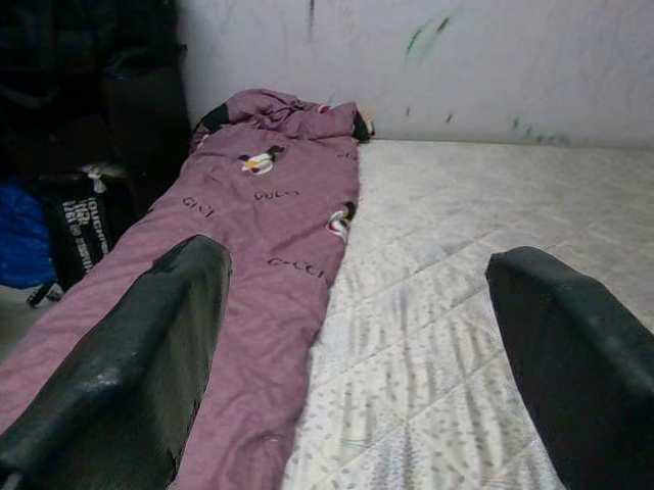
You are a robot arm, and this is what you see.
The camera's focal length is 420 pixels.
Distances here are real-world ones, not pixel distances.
Next, the distance between point (557, 143) and point (570, 147).
3.7cm
How much farther from the camera is point (557, 143) than point (221, 418)?
73.7cm
Of the two, point (570, 147) and point (548, 357), which is closest to the camera?
Point (548, 357)
Depth estimate for point (357, 118), please.
113.4cm
